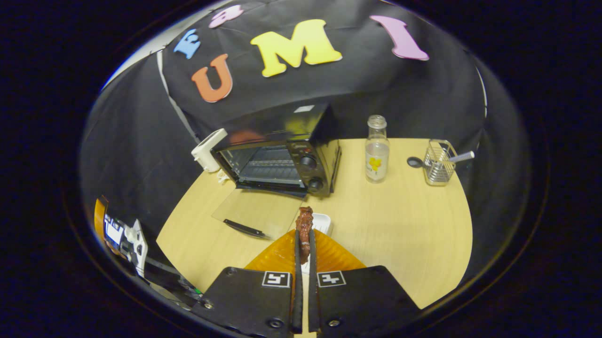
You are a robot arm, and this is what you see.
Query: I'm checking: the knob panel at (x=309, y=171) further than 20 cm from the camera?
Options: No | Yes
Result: Yes
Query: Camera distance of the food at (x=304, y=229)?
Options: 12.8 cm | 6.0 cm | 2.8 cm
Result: 12.8 cm
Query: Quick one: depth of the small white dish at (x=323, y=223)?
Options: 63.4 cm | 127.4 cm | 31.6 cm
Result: 31.6 cm
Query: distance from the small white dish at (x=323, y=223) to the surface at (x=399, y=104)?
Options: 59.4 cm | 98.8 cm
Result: 59.4 cm
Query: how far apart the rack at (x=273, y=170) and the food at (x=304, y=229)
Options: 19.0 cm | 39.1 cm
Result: 39.1 cm
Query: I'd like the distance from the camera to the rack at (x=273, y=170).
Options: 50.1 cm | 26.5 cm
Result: 50.1 cm
